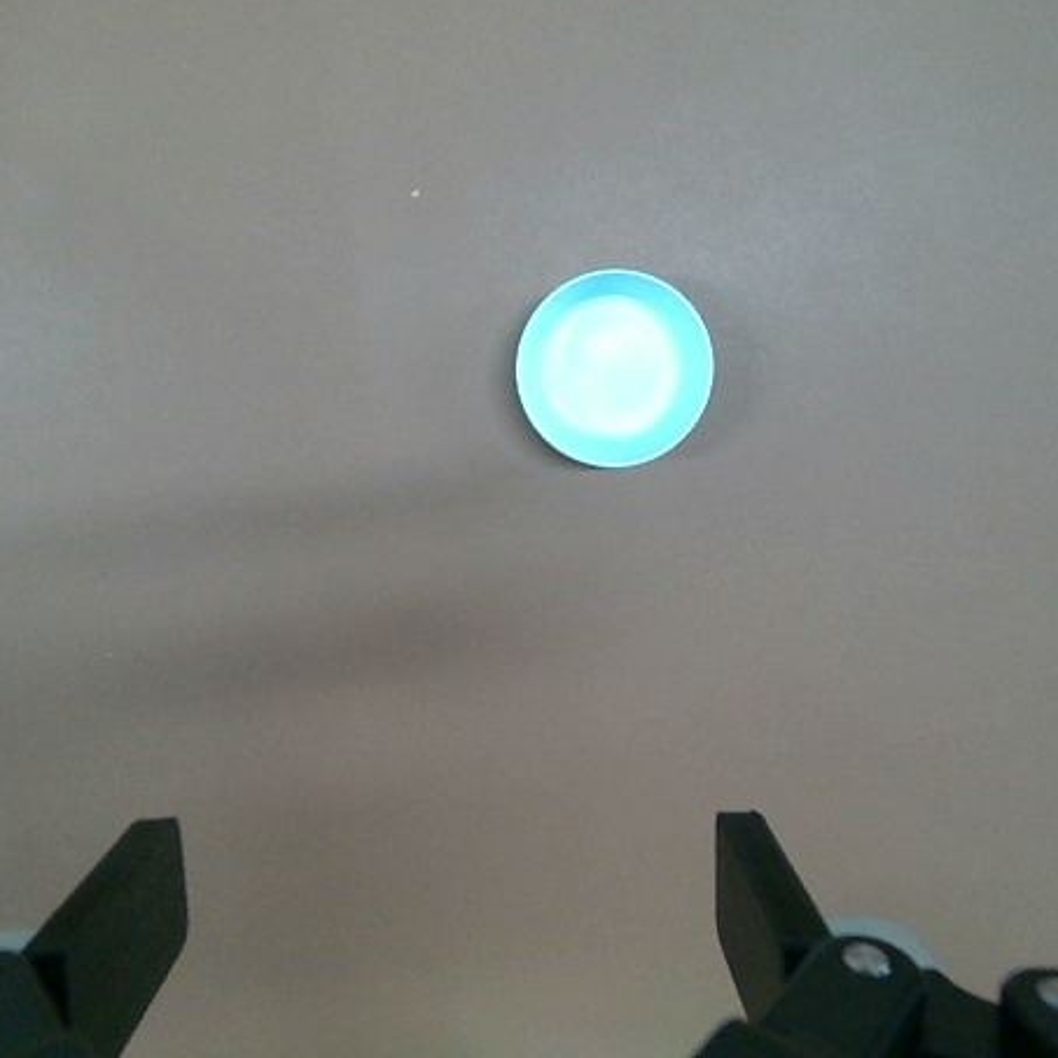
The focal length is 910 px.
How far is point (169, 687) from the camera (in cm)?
64.7
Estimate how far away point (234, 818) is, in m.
0.661
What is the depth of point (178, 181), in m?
0.590
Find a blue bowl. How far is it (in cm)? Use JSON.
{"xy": [615, 367], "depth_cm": 58.9}
